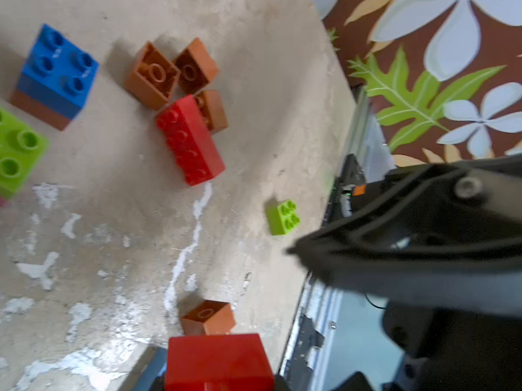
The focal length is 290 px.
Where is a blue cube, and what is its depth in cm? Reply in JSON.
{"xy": [58, 74], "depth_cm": 15.8}
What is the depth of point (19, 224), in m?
0.170
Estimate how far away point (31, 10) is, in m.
0.188
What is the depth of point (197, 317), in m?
0.233
